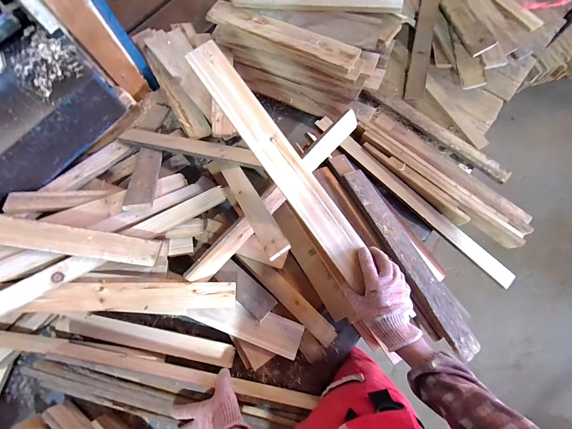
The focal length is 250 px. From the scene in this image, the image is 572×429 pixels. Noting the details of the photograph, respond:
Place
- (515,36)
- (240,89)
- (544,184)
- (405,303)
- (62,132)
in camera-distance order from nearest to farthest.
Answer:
1. (405,303)
2. (240,89)
3. (62,132)
4. (515,36)
5. (544,184)

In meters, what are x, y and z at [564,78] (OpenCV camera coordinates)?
(1.595, -0.777, 1.448)

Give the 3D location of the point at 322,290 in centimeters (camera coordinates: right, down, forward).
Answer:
(9.0, 18.7, 62.0)

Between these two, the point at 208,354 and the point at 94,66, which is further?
the point at 94,66

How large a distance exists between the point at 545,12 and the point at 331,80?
77.4 centimetres

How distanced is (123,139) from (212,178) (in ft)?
0.945

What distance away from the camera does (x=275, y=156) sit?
50.8cm

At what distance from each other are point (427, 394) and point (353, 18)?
35.78 inches

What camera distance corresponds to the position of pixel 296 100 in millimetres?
827

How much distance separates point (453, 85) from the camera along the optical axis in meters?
0.827

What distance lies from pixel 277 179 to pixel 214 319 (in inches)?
14.73

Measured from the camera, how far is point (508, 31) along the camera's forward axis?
79.9 centimetres

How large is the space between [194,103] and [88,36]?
286mm

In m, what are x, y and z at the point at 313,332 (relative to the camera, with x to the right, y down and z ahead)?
(0.067, 0.288, 0.618)

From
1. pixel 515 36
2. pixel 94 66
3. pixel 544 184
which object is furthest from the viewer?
pixel 544 184

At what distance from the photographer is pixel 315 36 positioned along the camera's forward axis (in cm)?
74.8

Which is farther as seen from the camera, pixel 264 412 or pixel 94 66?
pixel 94 66

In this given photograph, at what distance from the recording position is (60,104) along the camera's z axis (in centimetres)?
56.0

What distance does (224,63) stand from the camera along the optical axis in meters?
0.527

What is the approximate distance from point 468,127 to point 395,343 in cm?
71.5

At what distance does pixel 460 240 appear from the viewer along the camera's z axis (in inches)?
26.82

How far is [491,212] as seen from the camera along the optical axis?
26.10 inches
